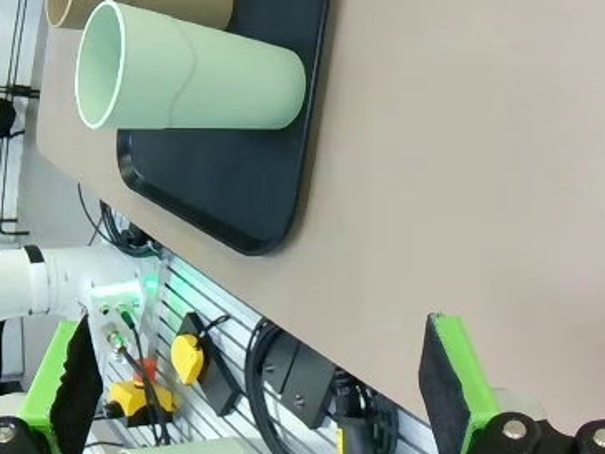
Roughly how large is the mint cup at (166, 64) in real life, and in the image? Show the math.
Physical span: about 17.0 cm
Edges: (77, 64), (301, 64)
Span in the image = 301 - 77 = 224 px
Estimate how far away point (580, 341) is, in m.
0.275
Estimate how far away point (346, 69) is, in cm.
43.0
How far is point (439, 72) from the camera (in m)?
0.362
